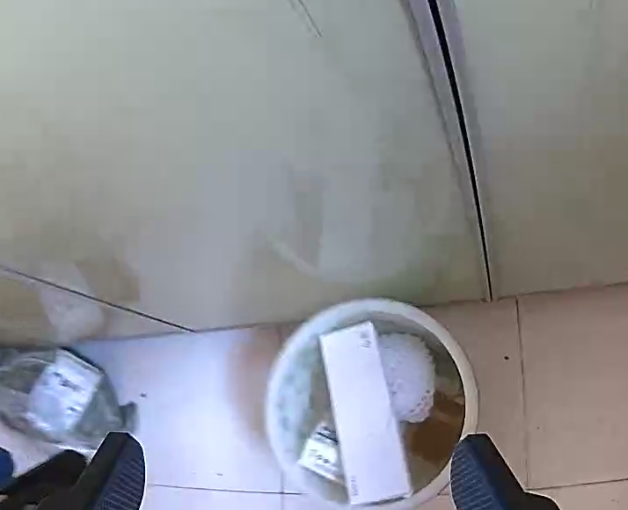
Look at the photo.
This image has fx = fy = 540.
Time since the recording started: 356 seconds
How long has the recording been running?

The recording has been running for 356 seconds.

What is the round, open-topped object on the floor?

A bin or bucket

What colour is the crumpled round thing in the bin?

White

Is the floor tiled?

Yes, the floor is tiled.

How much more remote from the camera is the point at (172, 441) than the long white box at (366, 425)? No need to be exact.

0.22 metres

